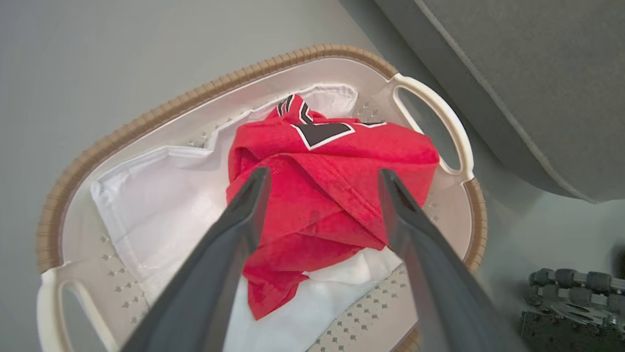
Query: At what distance from the camera does the surface at (466, 146) appear? A rough figure will do.
Result: about 9 in
Query: What's the depth to the surface at (599, 304)? A rough figure will do.
Result: about 11 in
Query: how far apart the surface at (44, 244) and the surface at (447, 65)
A rough figure will do.
Result: about 17 in
Query: Estimate depth: the surface at (137, 31). A rough figure will do.
Result: about 13 in
Query: Compute the depth of the surface at (321, 165) in camera coordinates. A rough figure will do.
Result: about 9 in
Query: Pick the farther one: the surface at (291, 206) or the surface at (447, 65).
Result: the surface at (447, 65)
